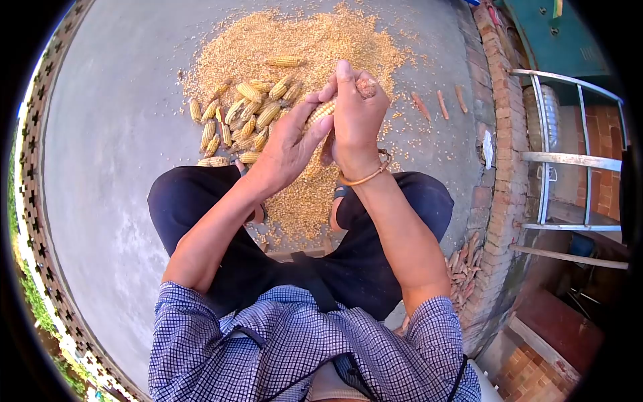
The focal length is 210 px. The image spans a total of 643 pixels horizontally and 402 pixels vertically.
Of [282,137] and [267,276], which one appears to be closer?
[282,137]

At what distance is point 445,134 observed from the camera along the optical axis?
29.63 inches

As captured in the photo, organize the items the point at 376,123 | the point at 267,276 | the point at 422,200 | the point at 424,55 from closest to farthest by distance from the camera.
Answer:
the point at 376,123
the point at 422,200
the point at 267,276
the point at 424,55

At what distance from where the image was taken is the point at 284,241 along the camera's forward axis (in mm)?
772

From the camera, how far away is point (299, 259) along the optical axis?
0.431 meters

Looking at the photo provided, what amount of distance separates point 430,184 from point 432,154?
571 millimetres

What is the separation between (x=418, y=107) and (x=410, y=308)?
751 millimetres

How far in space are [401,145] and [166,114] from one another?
0.975 metres

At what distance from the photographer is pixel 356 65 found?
25.04 inches

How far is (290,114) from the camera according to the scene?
8.67 inches

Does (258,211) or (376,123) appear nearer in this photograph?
(376,123)

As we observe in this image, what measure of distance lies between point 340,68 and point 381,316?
45.7 centimetres

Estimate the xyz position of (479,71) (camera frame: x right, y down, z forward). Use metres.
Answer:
(0.846, -0.686, 0.699)

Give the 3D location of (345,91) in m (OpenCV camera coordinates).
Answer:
(0.025, -0.114, 0.198)

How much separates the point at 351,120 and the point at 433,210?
191 millimetres

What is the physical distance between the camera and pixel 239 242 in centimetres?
40.3

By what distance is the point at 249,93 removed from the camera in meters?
0.571

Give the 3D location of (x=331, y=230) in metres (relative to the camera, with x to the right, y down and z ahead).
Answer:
(0.036, 0.121, 0.777)

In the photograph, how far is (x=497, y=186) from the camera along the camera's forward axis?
31.32 inches

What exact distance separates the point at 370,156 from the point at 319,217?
0.569 meters

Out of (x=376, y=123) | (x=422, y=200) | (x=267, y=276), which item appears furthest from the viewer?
(x=267, y=276)

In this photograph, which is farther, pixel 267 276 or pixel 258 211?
pixel 258 211

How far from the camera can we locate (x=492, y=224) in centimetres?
82.7
